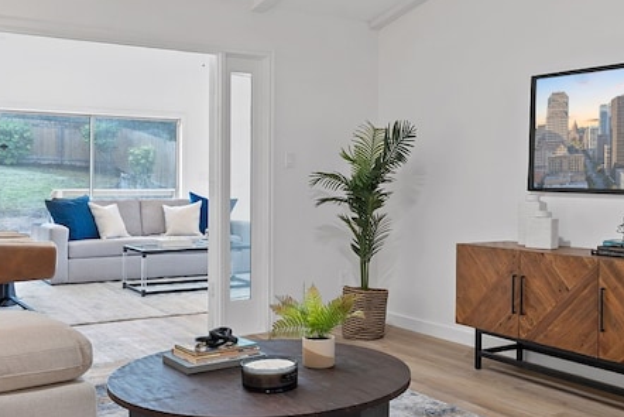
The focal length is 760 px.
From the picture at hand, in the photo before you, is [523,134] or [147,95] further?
[147,95]

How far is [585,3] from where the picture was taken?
424cm

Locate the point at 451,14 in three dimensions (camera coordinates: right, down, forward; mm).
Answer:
(967, -1345, 5188)

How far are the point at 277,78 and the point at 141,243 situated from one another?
127 inches

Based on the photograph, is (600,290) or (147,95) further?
(147,95)

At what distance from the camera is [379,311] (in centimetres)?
530

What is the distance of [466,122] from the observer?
16.6 feet

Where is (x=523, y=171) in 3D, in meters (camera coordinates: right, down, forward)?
(1.31, -0.23, 4.64)

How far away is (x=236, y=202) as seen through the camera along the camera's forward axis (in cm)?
542

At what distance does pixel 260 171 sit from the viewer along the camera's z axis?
5488 mm

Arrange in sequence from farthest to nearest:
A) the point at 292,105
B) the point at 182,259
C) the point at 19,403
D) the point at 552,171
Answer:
the point at 182,259
the point at 292,105
the point at 552,171
the point at 19,403

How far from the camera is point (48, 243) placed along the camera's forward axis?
654 cm

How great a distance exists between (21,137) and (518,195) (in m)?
6.45

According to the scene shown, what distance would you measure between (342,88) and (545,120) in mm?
1790

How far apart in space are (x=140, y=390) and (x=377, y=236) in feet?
11.4

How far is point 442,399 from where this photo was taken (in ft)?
12.7

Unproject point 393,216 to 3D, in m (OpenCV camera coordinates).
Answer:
(0.62, 0.06, 5.73)

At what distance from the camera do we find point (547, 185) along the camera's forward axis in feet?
14.5

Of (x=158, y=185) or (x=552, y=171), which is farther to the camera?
(x=158, y=185)

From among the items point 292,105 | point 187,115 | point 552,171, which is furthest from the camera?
point 187,115

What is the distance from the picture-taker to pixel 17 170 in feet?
29.6

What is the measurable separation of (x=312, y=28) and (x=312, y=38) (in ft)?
0.24

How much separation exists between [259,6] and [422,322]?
2.53 metres
